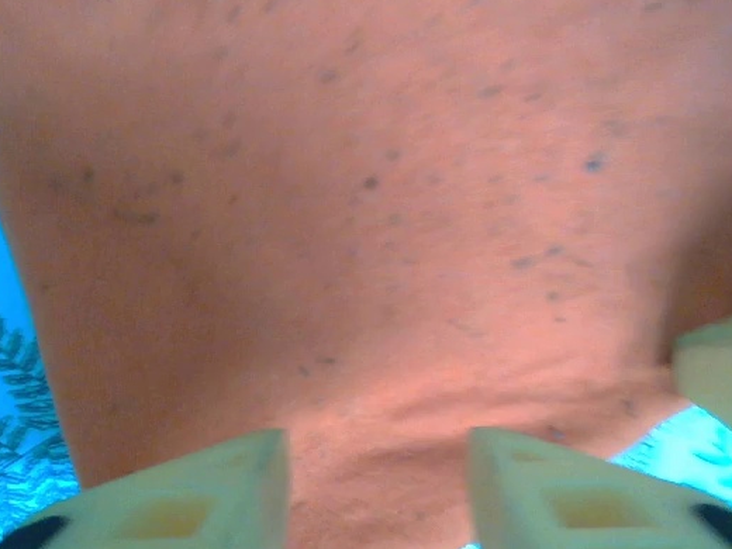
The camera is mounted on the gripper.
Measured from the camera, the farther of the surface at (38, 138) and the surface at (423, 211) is the surface at (423, 211).
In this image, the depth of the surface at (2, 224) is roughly 11.3 cm.
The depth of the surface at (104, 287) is 12.2 cm.
